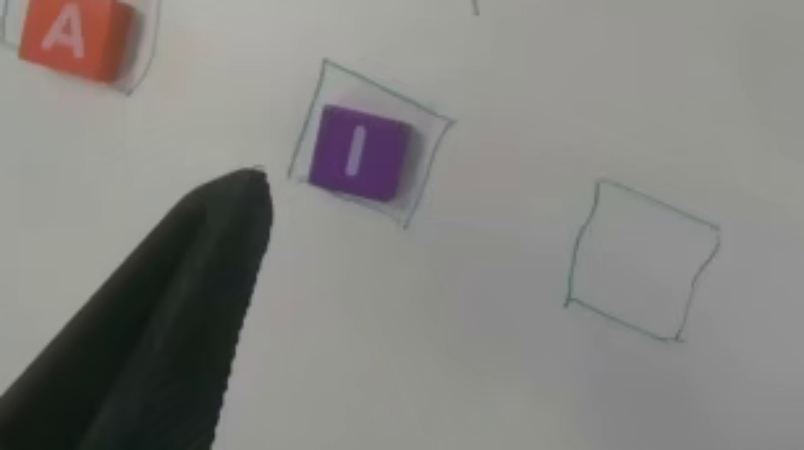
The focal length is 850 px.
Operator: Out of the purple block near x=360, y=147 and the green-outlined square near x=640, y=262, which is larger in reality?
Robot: The green-outlined square
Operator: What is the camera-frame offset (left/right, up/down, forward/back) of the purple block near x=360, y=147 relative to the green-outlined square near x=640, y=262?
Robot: Left: 10.3 cm, up: 4.2 cm, back: 1.8 cm
